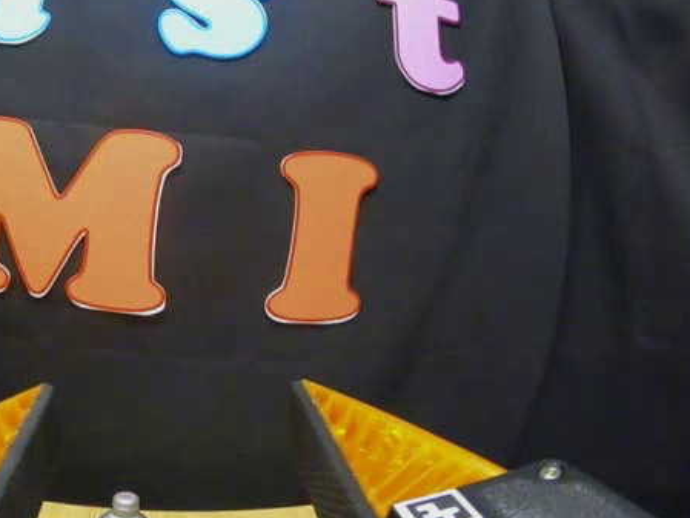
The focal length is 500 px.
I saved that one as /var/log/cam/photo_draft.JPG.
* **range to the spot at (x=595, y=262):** 87.5 cm
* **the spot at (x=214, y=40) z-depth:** 70.6 cm
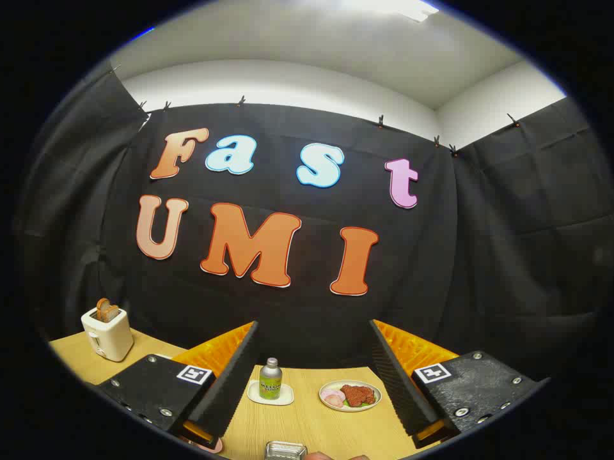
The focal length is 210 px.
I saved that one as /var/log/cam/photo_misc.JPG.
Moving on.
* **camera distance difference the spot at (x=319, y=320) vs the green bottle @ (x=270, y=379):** 34.6 cm
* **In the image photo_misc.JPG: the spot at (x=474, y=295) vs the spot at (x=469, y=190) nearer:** the spot at (x=474, y=295)
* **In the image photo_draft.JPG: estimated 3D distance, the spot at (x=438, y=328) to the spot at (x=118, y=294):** 53.4 cm
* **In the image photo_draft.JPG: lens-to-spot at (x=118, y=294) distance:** 69.0 cm
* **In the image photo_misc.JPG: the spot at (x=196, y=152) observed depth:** 80.3 cm
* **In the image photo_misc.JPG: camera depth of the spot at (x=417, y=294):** 77.5 cm
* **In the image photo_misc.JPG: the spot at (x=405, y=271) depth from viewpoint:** 79.5 cm
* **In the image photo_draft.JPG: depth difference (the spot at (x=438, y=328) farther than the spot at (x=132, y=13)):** 21.3 cm
